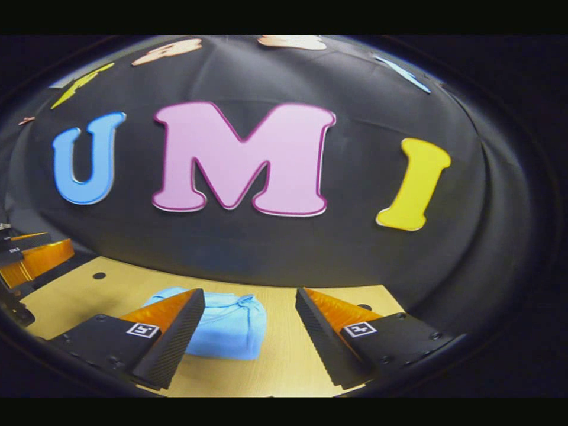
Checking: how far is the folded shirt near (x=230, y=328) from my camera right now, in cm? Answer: 35.7 cm.
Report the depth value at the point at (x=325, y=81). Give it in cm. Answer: 30.7 cm.
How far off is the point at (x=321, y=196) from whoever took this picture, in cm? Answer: 40.4 cm.
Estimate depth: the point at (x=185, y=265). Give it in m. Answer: 0.460 m.
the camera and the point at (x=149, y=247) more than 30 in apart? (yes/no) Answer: No.
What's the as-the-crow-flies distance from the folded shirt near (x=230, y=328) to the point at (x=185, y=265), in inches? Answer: 9.3 in.
